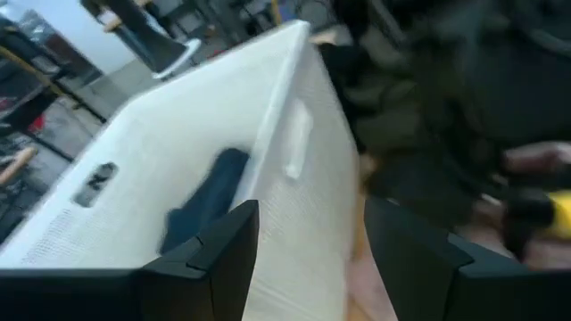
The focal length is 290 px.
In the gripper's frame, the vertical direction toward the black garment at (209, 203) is down.
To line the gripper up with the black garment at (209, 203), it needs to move 13 centimeters left.
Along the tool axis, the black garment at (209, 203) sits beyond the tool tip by 29 centimeters.
